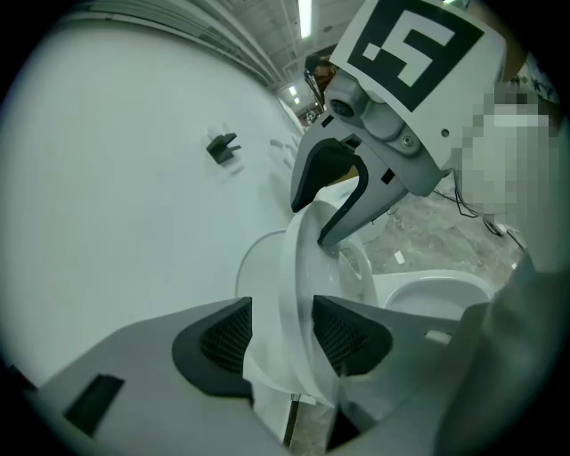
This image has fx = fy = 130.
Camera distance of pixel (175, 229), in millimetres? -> 335 mm
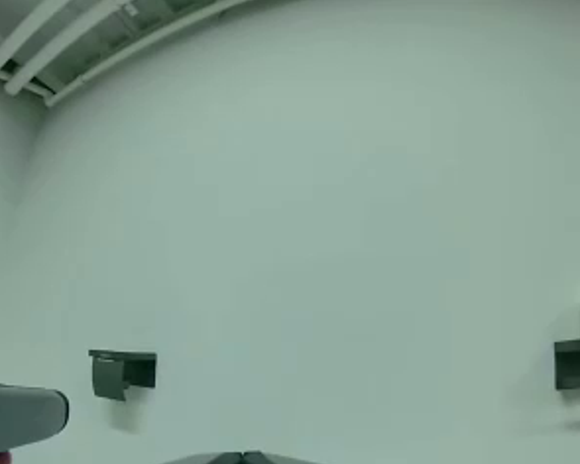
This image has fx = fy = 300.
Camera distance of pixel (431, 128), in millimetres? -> 760 mm
